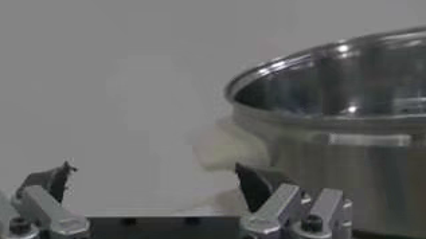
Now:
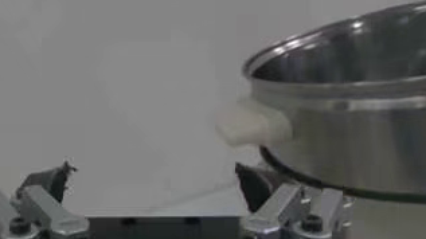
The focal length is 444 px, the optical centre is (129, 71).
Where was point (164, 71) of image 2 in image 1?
[151, 83]
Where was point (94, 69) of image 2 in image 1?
[80, 77]
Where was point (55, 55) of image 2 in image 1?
[41, 61]
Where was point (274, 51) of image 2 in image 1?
[259, 72]
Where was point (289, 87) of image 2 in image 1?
[270, 115]
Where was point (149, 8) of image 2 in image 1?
[139, 18]
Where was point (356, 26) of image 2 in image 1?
[342, 50]
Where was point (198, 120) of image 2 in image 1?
[183, 133]
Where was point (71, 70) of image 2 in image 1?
[57, 77]
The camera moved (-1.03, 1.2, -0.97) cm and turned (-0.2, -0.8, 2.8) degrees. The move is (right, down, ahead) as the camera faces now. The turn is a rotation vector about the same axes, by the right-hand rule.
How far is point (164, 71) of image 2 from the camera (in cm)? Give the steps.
Same point in image 1: (151, 83)
Lens distortion: small
Without the rotation = (151, 83) rotated by (0.2, 0.8, -2.8) degrees = (158, 80)
Parallax in y = 80 − 71 = 9 px, too small to triangulate
Estimated depth ≈ 64.0 cm
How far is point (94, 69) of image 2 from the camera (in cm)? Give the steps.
Same point in image 1: (80, 77)
Lens distortion: small
Without the rotation = (80, 77) rotated by (0.2, 0.8, -2.8) degrees = (87, 78)
Parallax in y = 78 − 69 = 9 px, too small to triangulate
Estimated depth ≈ 63.2 cm
